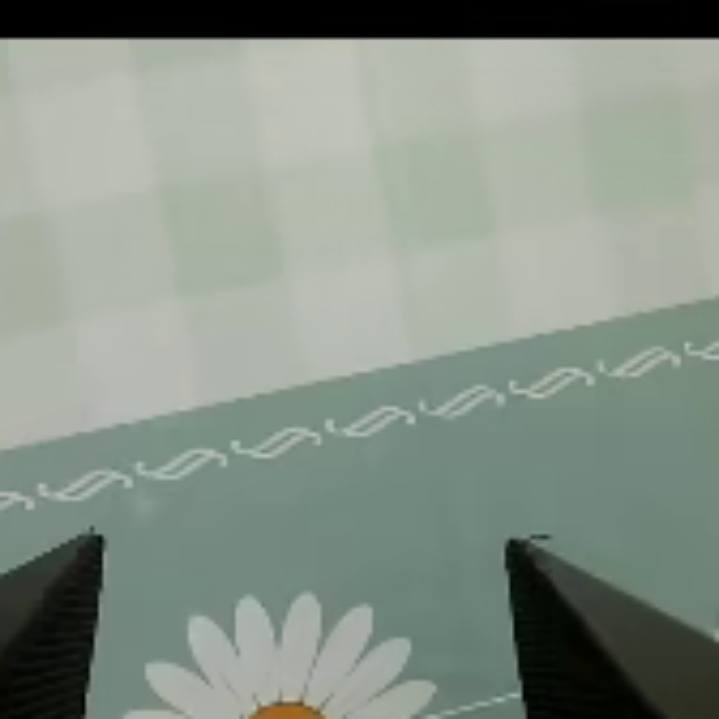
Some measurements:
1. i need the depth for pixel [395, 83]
37.3 cm
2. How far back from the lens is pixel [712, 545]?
39.5 cm
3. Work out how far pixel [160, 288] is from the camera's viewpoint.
35.8 cm
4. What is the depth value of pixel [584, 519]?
38.6 cm
